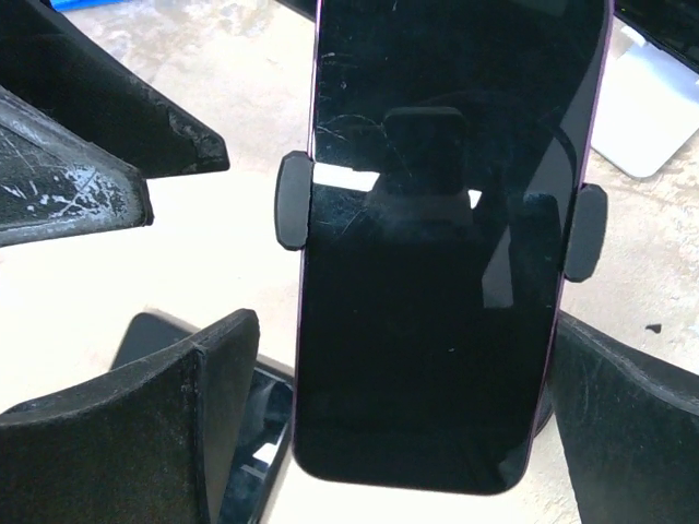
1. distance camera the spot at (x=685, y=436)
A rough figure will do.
Somewhere near 7 cm.
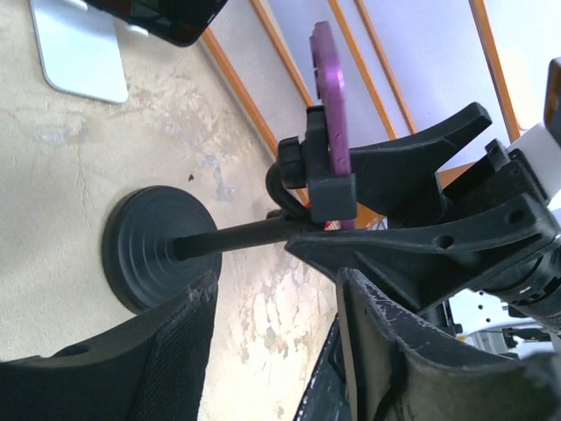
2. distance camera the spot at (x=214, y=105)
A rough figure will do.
Somewhere near 44 cm.
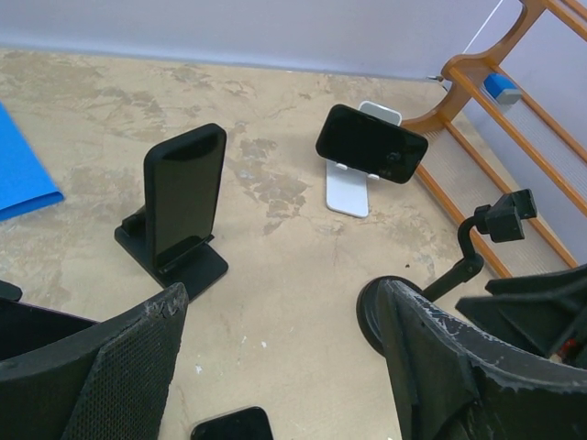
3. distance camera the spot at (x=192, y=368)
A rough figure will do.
Somewhere near 38 cm.
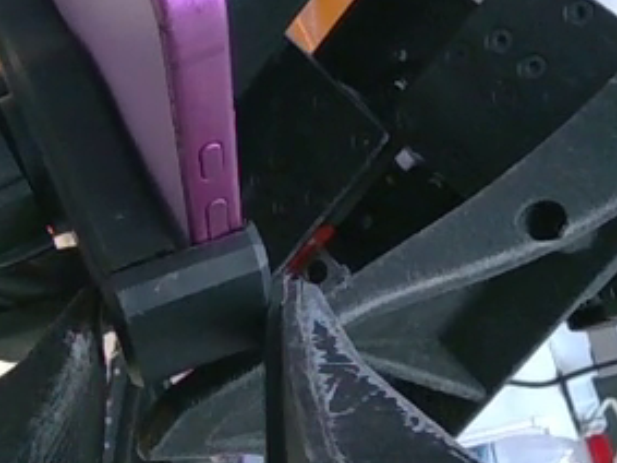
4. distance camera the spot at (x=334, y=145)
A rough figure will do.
Somewhere near 23 cm.
